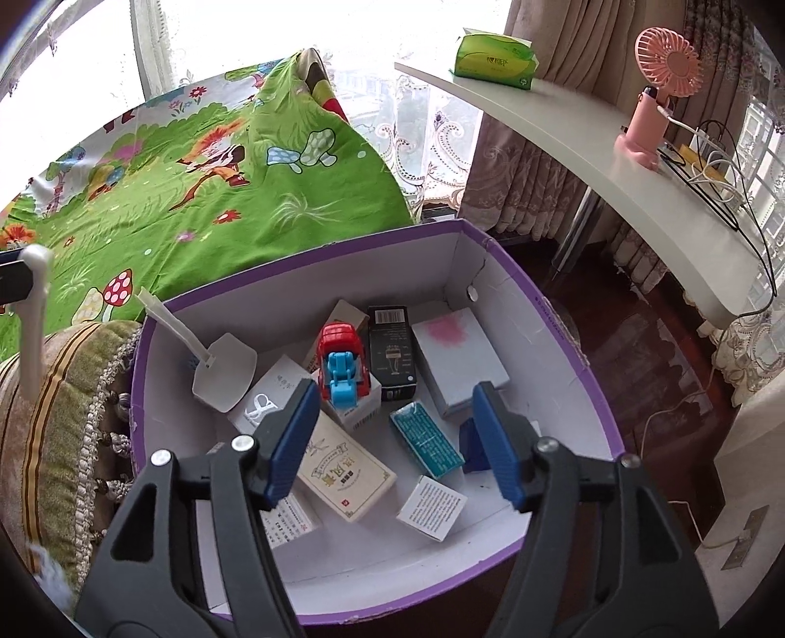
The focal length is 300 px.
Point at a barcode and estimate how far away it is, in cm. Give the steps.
Pixel: (382, 315)
Edge pixels: (375, 317), (404, 315)
Size in pixels = sqrt((404 - 375)^2 + (317 - 315)^2) = 29 px
Physical size ≈ 2.8 cm
Distance = focal length * physical size / size in pixels = 300 * 2.8 / 29 = 29.0 cm
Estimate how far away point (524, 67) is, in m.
0.339
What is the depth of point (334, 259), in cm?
24.5
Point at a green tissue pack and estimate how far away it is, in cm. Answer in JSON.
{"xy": [497, 58], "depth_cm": 33.5}
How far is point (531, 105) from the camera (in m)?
0.297
